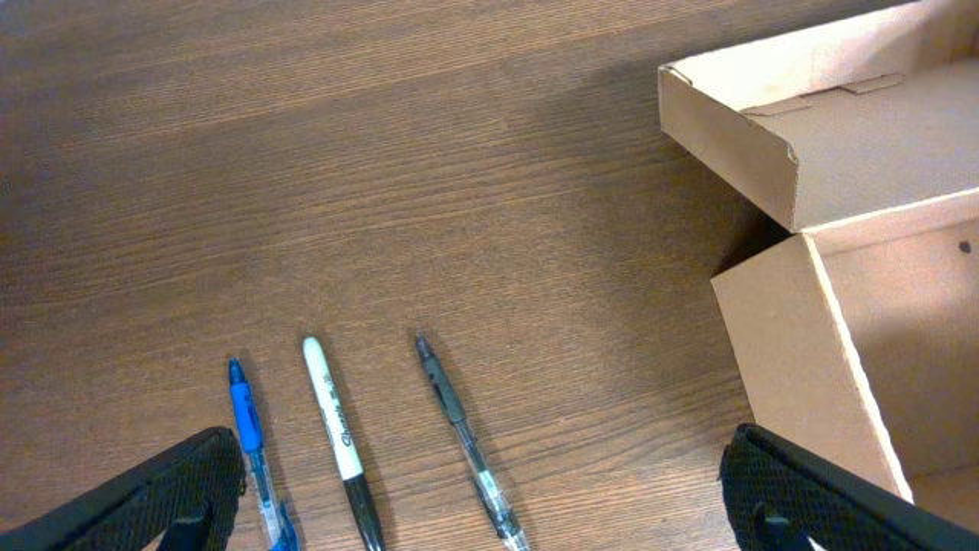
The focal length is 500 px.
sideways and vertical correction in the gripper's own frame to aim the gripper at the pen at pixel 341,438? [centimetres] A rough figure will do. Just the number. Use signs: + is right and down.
(-9, 14)
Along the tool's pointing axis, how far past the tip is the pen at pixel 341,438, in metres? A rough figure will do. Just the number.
0.15
